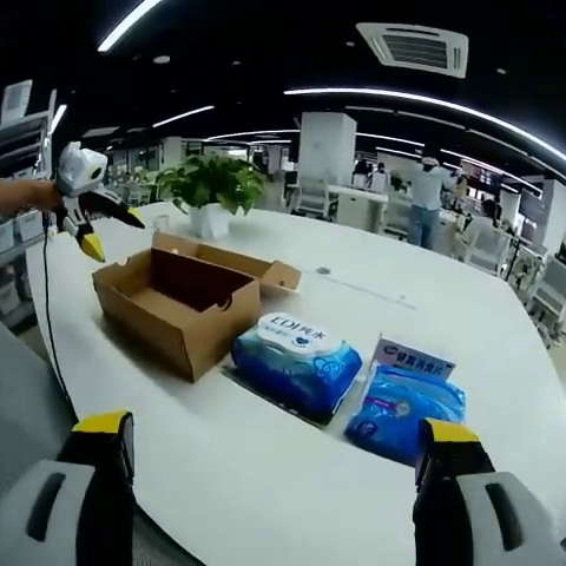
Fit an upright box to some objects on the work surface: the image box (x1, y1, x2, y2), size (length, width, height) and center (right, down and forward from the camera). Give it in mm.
- blue plastic package: [232, 312, 362, 423]; [143, 77, 70]; [14, 98, 288] mm

